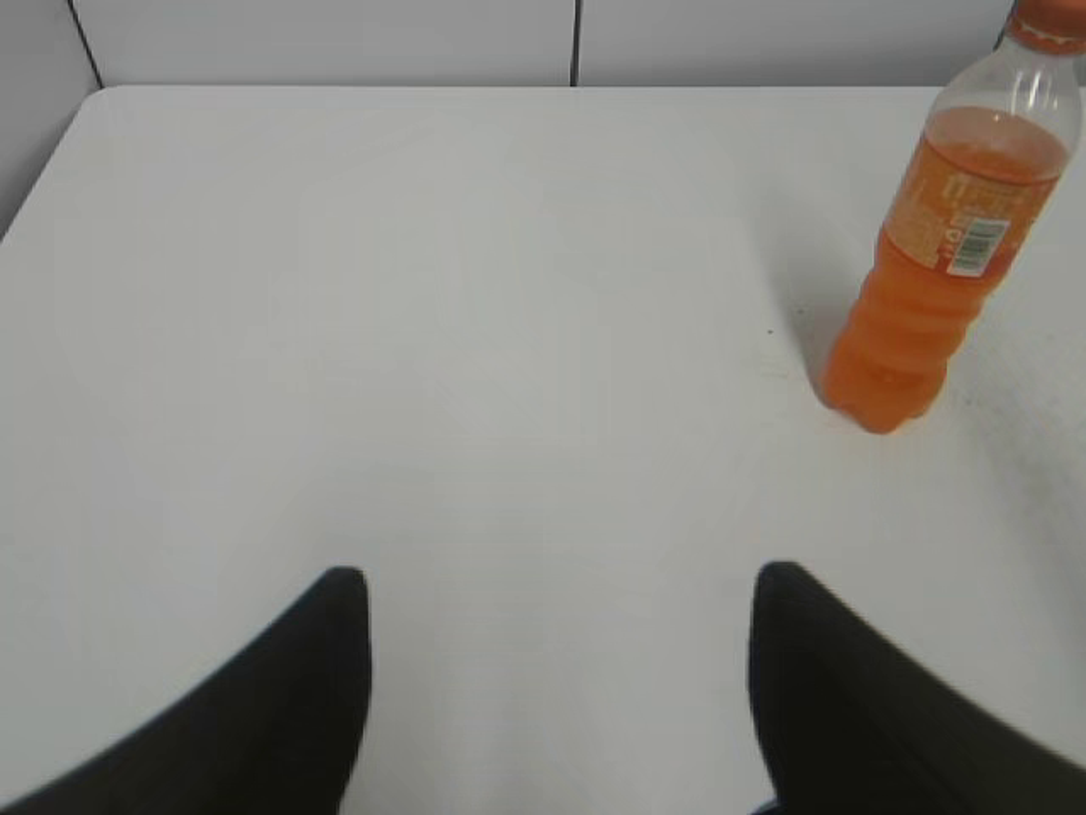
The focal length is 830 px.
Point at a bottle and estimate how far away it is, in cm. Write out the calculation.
Pixel: (932, 281)
Endpoints: (904, 175), (1024, 242)
Span in pixels = √((1024 − 904)² + (242 − 175)²) = 137 px
Real span ≈ 6.0 cm
Depth = focal length × real span ÷ span in pixels = 830 × 6.0 ÷ 137 = 36.4 cm
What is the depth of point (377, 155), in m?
0.626
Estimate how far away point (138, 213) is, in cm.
57.8
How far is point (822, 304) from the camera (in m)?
0.519
